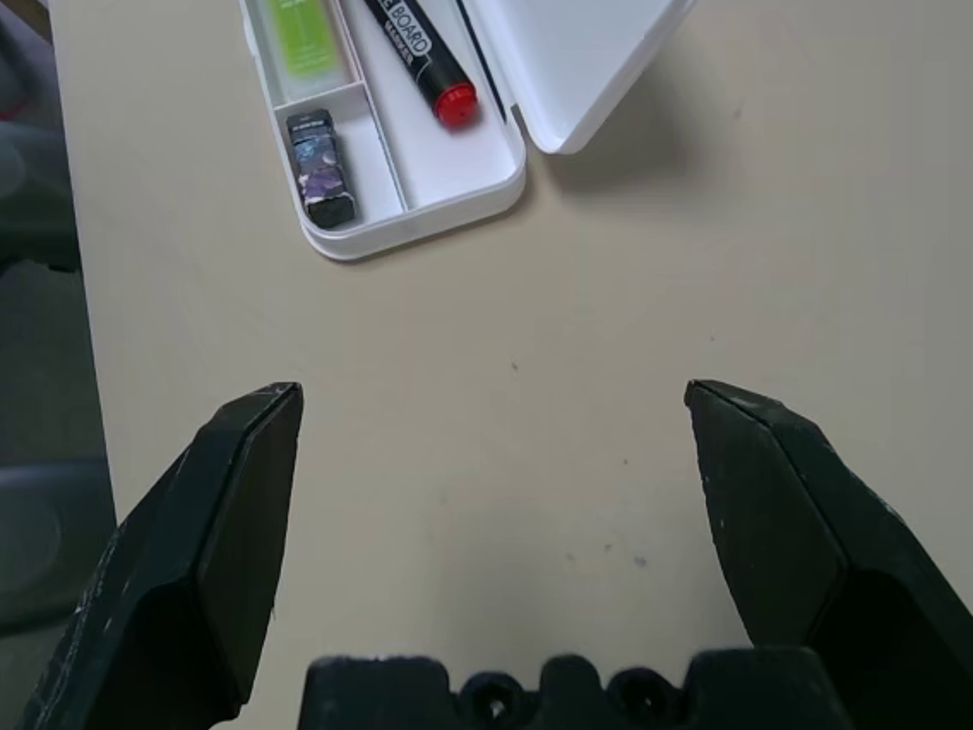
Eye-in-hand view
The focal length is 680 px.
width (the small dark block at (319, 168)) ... 0.018 meters.
